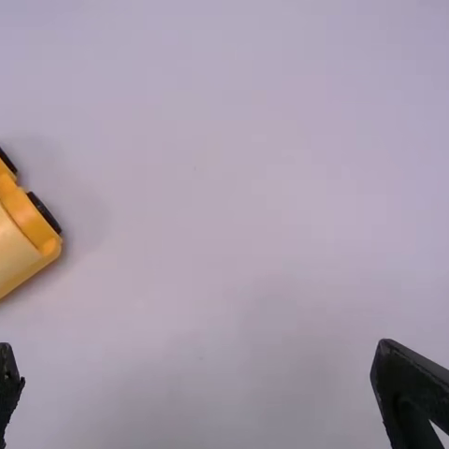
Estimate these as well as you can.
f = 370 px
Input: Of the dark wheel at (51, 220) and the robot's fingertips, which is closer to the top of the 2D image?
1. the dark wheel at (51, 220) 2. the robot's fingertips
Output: 1
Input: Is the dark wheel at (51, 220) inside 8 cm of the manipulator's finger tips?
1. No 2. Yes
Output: 1
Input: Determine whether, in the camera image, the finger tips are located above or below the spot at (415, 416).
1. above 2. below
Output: 1
